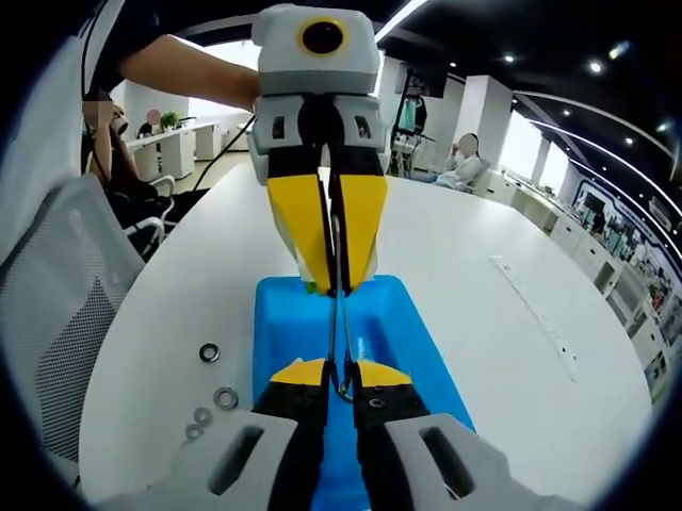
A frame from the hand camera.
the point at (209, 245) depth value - 27 centimeters
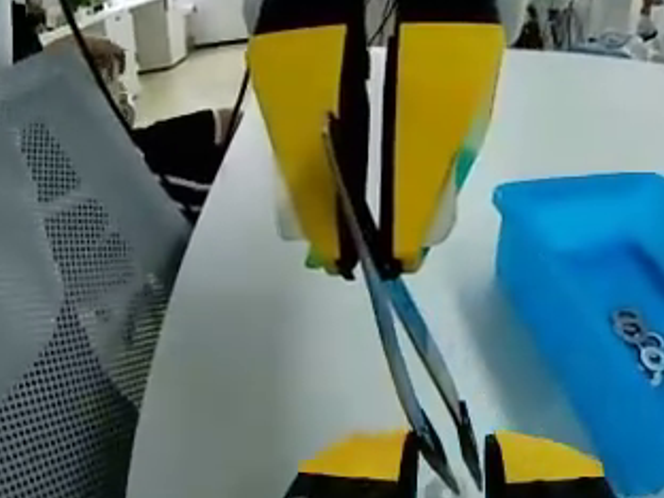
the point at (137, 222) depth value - 28 centimeters
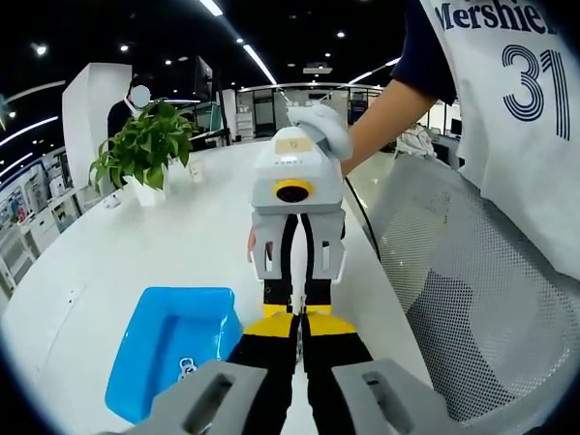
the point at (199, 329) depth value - 20 centimeters
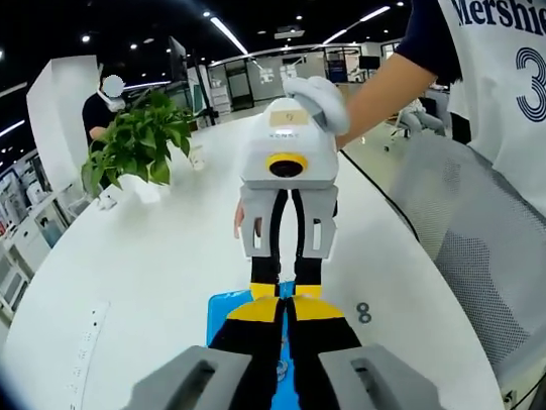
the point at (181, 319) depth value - 26 centimeters
